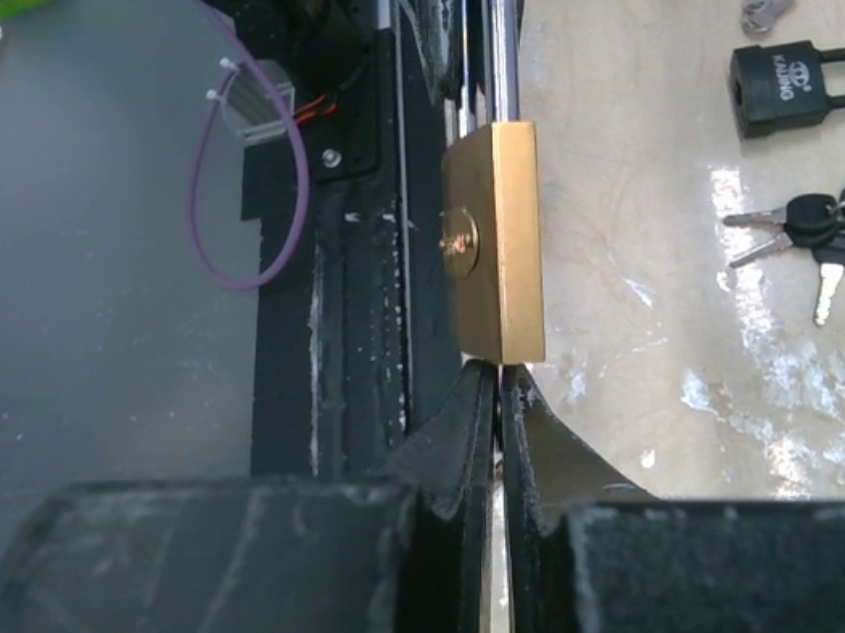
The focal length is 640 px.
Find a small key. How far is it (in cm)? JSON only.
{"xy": [844, 247], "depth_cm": 36.4}
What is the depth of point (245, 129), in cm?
50.8
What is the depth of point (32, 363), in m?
0.497
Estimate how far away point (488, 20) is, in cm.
12.9
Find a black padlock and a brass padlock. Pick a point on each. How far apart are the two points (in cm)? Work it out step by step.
Black padlock: at (776, 81), depth ≈ 38.1 cm
Brass padlock: at (490, 245), depth ≈ 11.9 cm
Difference in the image plane ≈ 20.6 cm
Depth difference = 38.1 - 11.9 = 26.2 cm
Distance = √(difference in the image plane² + depth difference²) = √(20.6² + 26.2²) = 33.3 cm
